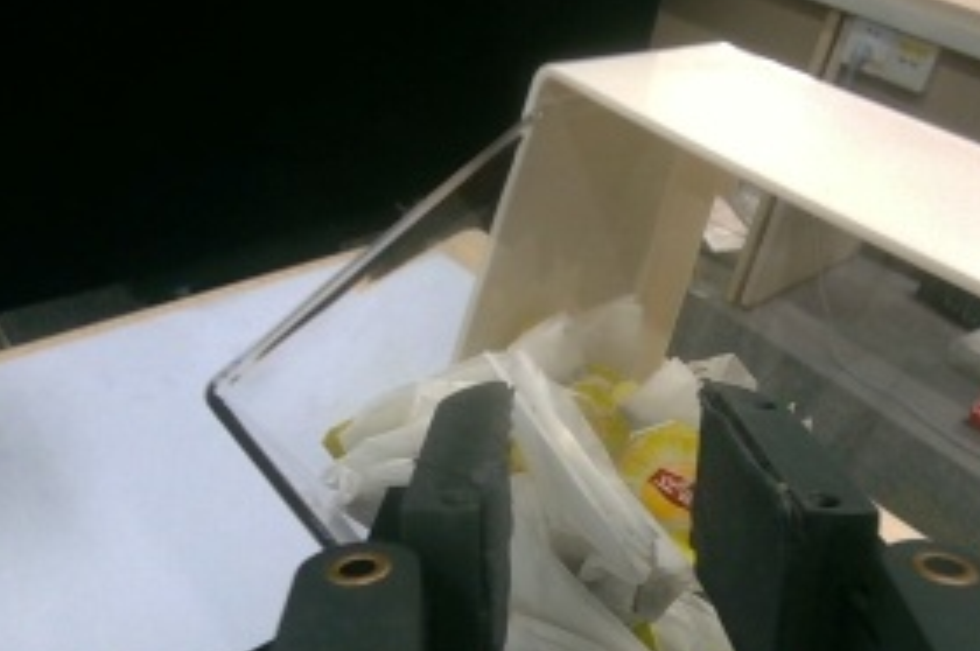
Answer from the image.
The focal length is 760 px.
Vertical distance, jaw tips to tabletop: 22.8 cm
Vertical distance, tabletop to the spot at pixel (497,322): 19.7 cm
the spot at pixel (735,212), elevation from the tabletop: 22.2 cm
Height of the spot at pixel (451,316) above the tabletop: 19.8 cm
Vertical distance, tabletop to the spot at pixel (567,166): 23.2 cm
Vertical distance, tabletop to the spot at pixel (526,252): 21.2 cm
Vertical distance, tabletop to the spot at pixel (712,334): 19.1 cm
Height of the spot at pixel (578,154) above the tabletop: 23.4 cm
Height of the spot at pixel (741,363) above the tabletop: 19.1 cm
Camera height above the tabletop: 30.2 cm
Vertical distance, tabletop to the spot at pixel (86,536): 0.0 cm
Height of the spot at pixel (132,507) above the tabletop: 0.0 cm
